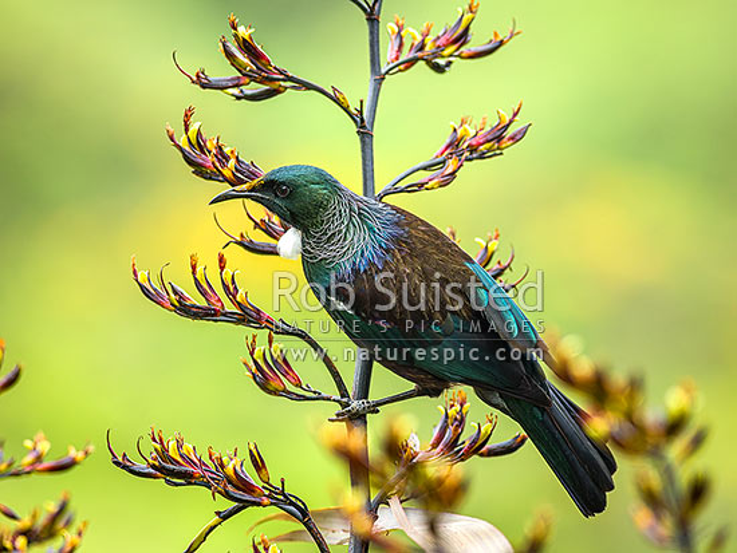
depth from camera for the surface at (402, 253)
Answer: 0.777 metres
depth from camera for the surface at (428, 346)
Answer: 0.766 metres
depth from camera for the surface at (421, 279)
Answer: 0.770 metres
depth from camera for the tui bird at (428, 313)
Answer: 0.768 metres
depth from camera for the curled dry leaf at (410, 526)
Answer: 0.674 metres
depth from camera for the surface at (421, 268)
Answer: 0.772 metres
